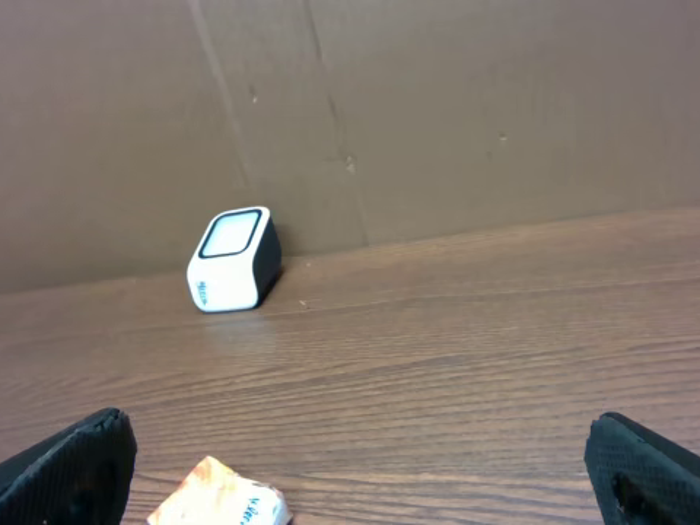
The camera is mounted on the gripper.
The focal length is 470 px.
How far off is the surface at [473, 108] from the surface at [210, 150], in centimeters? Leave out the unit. 35.7
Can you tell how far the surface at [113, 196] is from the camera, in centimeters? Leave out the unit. 73.8
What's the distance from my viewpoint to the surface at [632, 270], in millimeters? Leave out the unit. 451
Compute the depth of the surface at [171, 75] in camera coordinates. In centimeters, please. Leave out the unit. 62.2
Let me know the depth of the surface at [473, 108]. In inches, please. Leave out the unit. 21.9
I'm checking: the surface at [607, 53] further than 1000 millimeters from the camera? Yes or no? No
